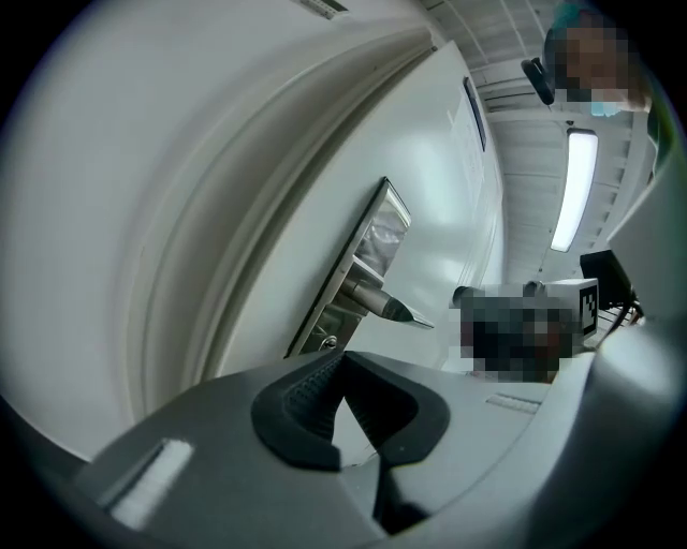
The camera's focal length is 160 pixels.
1. Where along the depth axis is the spot at pixel x=346, y=163, counting from the camera? (in cm)
14 cm.
2. Determine the distance from the spot at pixel x=370, y=273 to the spot at pixel x=331, y=210. (in cm)
9 cm.
3. How far off is the spot at pixel x=370, y=273 from whoever took this picture? (in cm)
19 cm.
4. Quick one: the spot at pixel x=409, y=217 or the spot at pixel x=383, y=134, which is farther out from the camera?
The spot at pixel x=409, y=217.
5. depth from camera for the spot at pixel x=321, y=194
(in cm)
14 cm.
